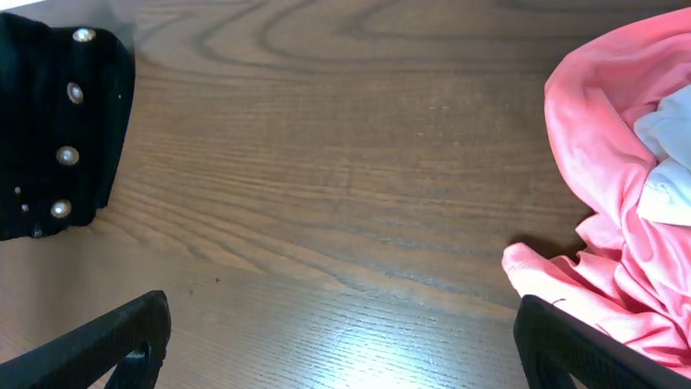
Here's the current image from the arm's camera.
Current distance from fingertips to the white garment located at (663, 128)? A rough figure will do. Reply in plain English. My estimate: 9 inches.
In the direction the gripper is pointing, how far off is the pink garment located at (622, 291)? A rough figure will do. Reply in plain English. 4 inches from the fingertips.
